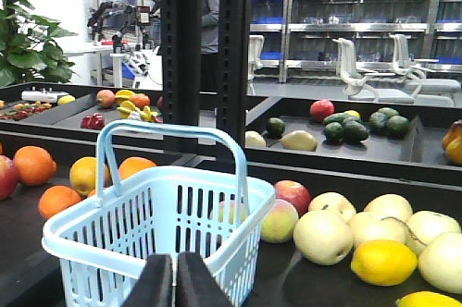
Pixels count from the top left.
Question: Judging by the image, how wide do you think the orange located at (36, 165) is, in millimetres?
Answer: 82 millimetres

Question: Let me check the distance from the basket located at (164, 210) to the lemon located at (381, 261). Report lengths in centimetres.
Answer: 31.0 centimetres

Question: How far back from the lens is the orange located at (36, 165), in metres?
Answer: 1.021 metres

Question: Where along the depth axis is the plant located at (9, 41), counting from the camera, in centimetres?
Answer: 298.7 centimetres

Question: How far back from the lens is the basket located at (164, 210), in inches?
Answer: 27.1 inches

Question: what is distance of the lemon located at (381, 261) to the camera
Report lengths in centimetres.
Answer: 62.8 centimetres

